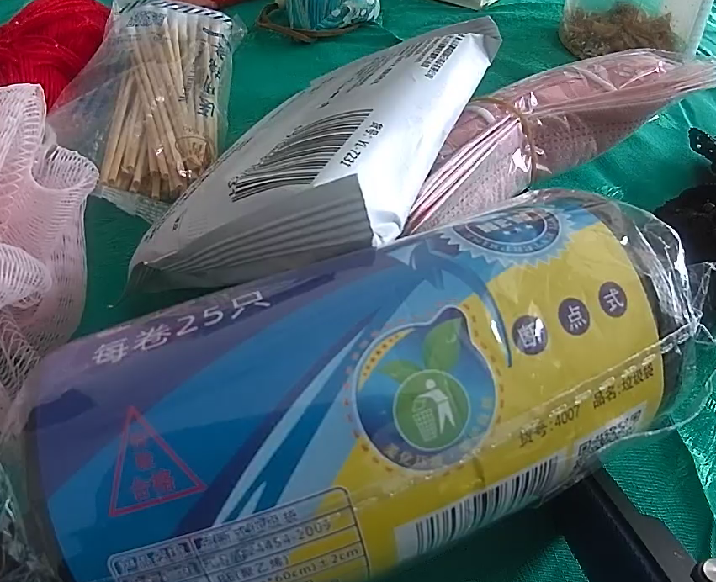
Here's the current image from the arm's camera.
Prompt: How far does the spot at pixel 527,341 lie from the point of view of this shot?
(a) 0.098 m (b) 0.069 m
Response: (b) 0.069 m

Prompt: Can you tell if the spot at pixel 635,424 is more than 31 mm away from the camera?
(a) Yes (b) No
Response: (a) Yes

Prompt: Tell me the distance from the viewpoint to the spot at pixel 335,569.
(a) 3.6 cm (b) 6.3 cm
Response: (b) 6.3 cm

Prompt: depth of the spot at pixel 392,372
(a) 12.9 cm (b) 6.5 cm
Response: (b) 6.5 cm

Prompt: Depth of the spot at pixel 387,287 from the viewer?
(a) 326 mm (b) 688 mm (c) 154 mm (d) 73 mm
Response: (d) 73 mm

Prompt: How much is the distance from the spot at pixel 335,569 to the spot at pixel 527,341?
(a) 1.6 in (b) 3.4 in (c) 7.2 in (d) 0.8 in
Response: (a) 1.6 in

